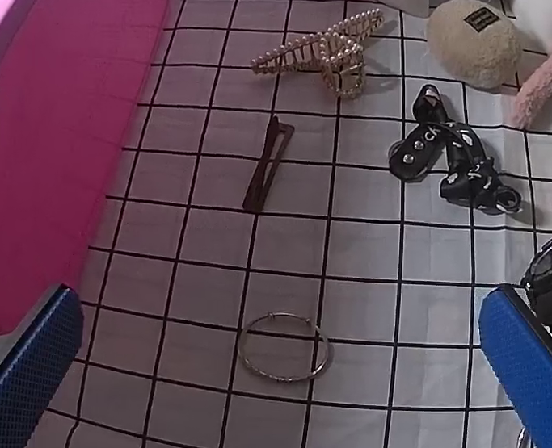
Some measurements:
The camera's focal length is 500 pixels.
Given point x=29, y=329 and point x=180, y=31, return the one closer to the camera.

Going with point x=29, y=329.

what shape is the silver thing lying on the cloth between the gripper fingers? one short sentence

It's a thin round ring, like a bangle.

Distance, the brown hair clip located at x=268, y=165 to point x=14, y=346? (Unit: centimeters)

Just about 26.3 centimetres.

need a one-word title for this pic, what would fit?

Accessories

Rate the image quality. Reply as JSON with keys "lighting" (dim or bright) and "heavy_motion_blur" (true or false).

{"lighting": "dim", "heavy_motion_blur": false}

